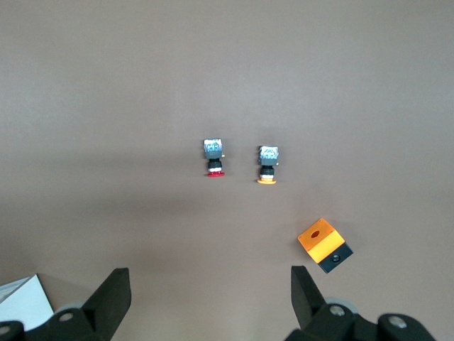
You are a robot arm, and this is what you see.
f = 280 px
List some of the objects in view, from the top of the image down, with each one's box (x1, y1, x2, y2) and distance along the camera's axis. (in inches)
1. small blue toy figure: [204, 139, 225, 178], 21.6 in
2. small blue toy figure: [258, 146, 279, 185], 21.7 in
3. orange and black block: [298, 218, 353, 273], 21.2 in

